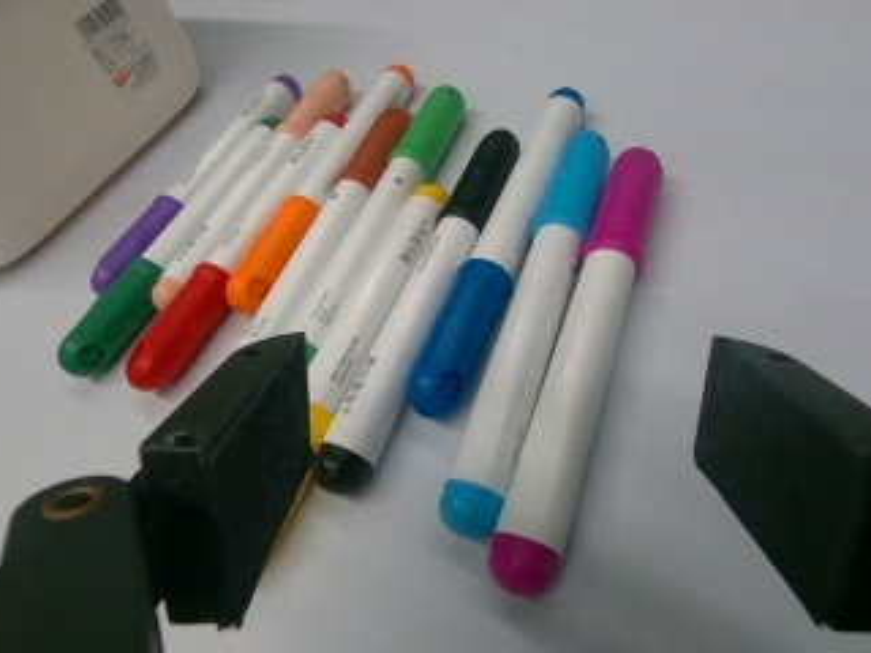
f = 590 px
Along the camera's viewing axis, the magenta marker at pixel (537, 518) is 129 millimeters out.
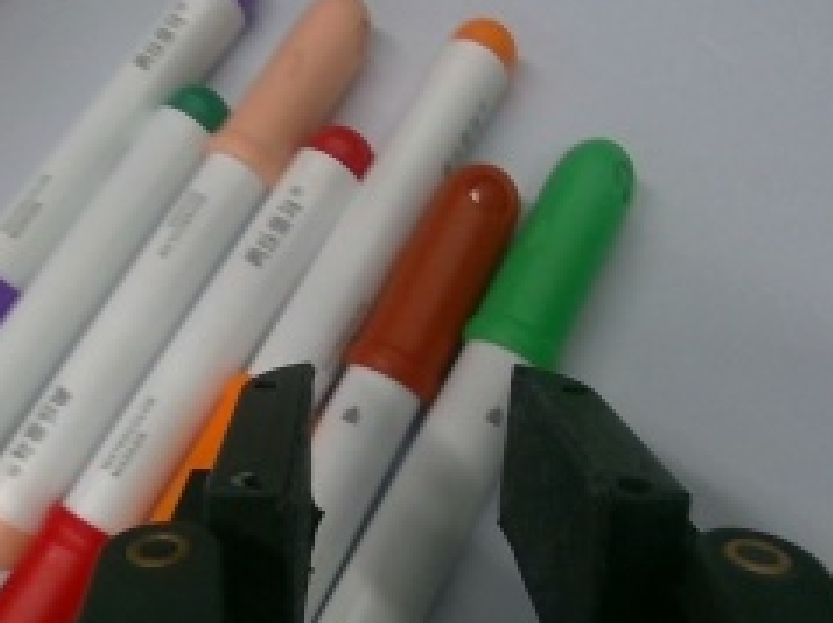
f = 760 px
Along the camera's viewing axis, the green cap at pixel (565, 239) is 137 millimeters out.
